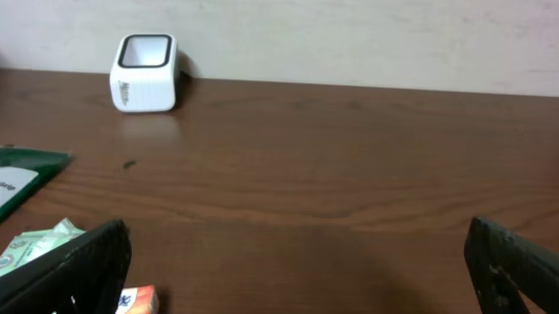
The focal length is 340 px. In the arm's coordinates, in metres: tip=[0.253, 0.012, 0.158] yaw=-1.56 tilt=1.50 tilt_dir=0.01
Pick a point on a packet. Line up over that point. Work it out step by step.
Packet: pixel (8, 170)
Spot straight below the gripper: below the picture
Gap right in the picture ≈ -0.298 m
Gap up in the picture ≈ 0.216 m
Picture right, in the arm's axes = (cos(yaw), sin(yaw)) = (cos(-1.56), sin(-1.56)) = (0.011, -1.000)
Picture up, in the arm's axes = (-sin(yaw), cos(yaw)) = (1.000, 0.011)
Move = gap right × picture right + gap up × picture up = -0.298 × (0.011, -1.000) + 0.216 × (1.000, 0.011) = (0.213, 0.300) m
Target = tip + move = (0.253, 0.012) + (0.213, 0.300) = (0.466, 0.312) m
Length of the move = √(0.213² + 0.300²) = 0.368 m
Already lined up (within 0.02 m)? 0.368 ≥ 0.02, so no
